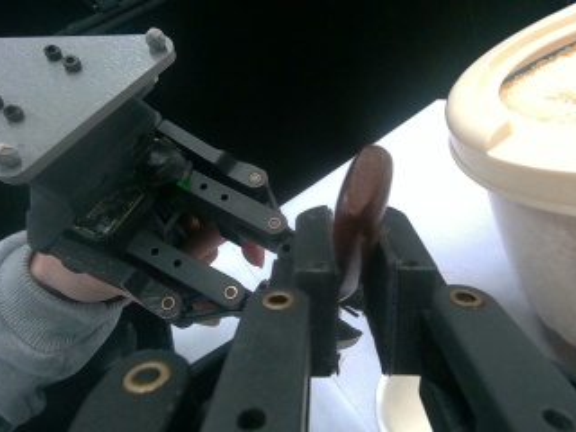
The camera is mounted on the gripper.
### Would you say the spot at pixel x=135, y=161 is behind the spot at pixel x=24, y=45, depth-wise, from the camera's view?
yes

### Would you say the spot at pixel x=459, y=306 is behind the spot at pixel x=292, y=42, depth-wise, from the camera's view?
no

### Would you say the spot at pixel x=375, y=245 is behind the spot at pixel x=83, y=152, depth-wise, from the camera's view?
no

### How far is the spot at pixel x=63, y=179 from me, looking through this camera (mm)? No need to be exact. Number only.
143

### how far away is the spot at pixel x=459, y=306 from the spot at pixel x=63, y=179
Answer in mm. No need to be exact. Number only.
137

